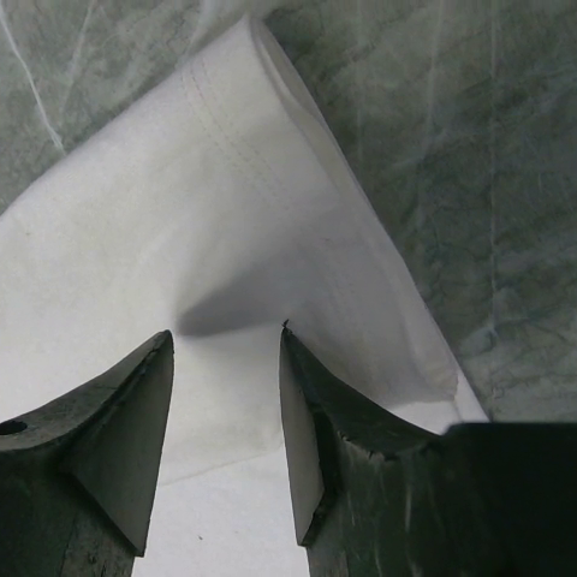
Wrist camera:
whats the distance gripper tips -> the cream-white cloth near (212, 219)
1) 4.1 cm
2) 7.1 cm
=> 1)
